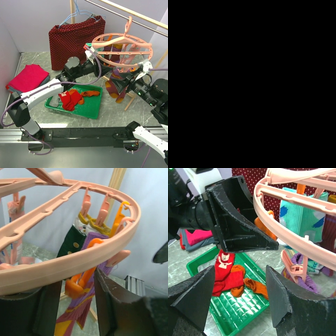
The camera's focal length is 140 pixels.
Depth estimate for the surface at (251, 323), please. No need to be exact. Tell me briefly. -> Somewhere near 49 centimetres.
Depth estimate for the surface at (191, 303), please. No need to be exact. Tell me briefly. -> Somewhere near 8 centimetres.
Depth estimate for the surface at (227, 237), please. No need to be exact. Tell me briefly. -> Somewhere near 22 centimetres.
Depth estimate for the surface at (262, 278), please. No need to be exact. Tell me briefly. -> Somewhere near 57 centimetres.
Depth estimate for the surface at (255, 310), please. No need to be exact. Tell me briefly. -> Somewhere near 51 centimetres.
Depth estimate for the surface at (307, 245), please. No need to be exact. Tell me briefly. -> Somewhere near 13 centimetres.
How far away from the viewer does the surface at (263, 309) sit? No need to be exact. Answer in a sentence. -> The camera is 46 centimetres from the surface at (263, 309).
